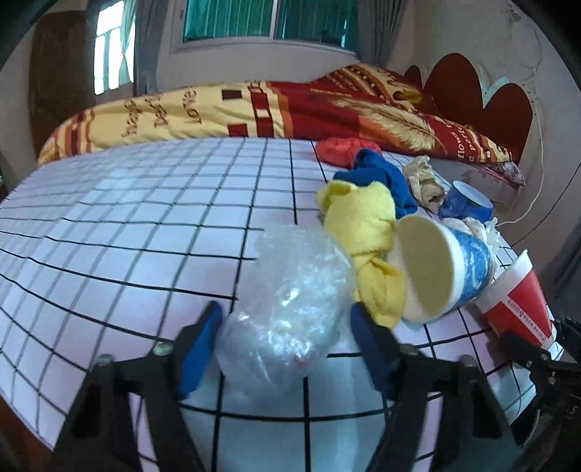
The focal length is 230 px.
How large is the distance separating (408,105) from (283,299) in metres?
1.411

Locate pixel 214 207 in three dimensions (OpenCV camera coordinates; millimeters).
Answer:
(-79, -30, 225)

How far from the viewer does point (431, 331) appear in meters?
0.128

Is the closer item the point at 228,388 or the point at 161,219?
the point at 228,388

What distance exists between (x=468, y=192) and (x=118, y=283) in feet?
1.274

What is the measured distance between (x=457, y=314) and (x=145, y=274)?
25.4 cm

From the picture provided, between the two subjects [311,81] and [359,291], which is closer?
[359,291]

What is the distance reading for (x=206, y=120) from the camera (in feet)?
1.424

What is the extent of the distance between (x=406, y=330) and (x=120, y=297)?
0.680 feet

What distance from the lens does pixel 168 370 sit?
0.060m

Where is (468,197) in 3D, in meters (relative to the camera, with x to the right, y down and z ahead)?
(0.216, -0.050, 0.206)

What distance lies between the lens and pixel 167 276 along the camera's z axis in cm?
14.9

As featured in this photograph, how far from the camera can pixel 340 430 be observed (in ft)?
0.262

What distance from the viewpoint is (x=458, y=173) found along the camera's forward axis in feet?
1.823

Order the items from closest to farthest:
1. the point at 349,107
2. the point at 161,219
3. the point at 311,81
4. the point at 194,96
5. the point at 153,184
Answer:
the point at 161,219, the point at 153,184, the point at 194,96, the point at 349,107, the point at 311,81

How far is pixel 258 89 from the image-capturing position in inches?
18.90

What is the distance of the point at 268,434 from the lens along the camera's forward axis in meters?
0.077

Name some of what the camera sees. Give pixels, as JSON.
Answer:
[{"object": "clear plastic wad", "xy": [290, 309]}]
